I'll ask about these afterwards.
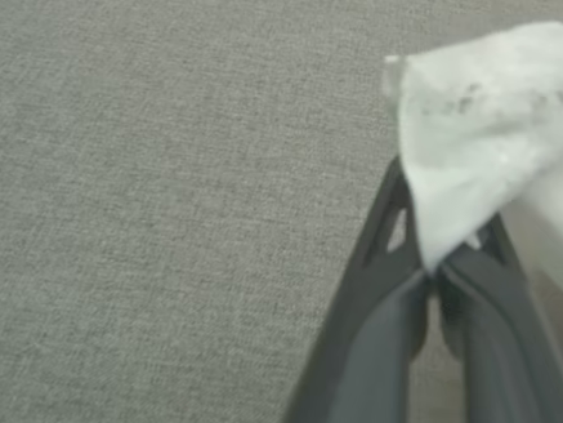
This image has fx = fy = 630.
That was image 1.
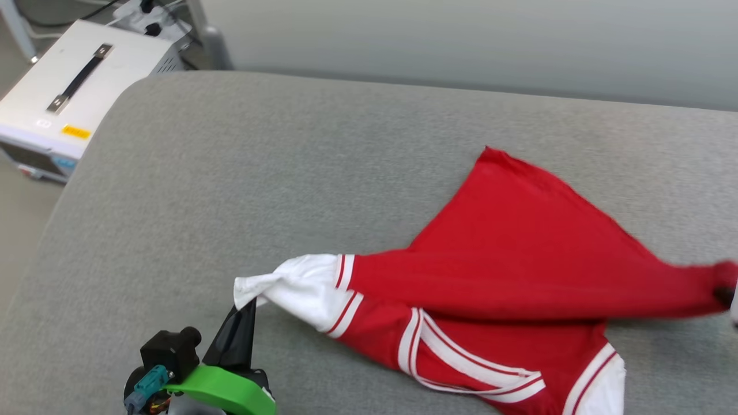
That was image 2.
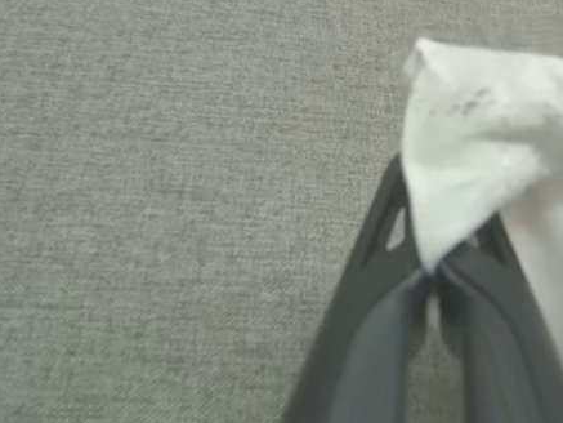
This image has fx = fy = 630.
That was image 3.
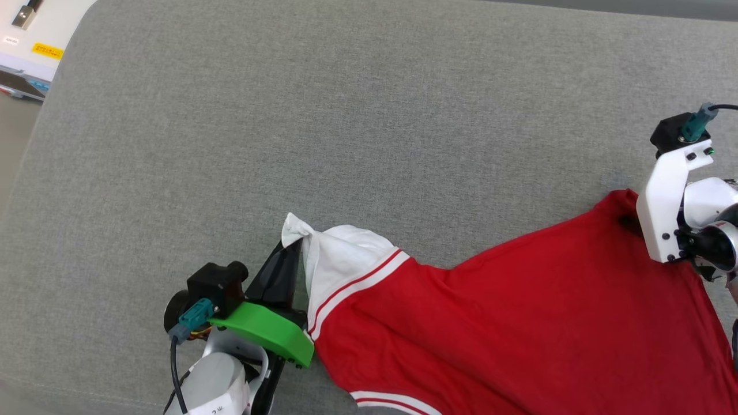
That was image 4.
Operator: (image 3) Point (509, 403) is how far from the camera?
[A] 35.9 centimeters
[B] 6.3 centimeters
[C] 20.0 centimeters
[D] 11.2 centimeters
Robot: [B]
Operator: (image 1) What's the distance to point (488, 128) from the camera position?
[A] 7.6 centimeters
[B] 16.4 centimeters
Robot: [A]
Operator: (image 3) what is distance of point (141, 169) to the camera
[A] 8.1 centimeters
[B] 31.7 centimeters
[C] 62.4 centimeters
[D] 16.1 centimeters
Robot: [D]
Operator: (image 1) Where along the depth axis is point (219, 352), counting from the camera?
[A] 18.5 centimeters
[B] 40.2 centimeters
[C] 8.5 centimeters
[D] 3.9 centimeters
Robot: [A]
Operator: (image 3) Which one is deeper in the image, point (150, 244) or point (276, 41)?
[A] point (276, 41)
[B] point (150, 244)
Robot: [A]
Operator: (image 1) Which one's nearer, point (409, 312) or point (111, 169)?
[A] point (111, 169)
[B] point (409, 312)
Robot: [B]
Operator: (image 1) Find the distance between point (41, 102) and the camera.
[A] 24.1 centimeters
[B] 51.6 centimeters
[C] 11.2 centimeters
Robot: [A]
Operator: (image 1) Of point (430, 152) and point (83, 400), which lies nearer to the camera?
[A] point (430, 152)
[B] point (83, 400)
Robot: [A]
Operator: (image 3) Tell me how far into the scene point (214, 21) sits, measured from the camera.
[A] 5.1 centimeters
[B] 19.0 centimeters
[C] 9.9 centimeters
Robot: [B]
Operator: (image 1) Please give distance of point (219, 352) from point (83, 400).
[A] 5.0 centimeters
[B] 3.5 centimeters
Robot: [B]
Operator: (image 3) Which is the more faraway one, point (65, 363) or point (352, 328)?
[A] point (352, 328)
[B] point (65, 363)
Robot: [B]
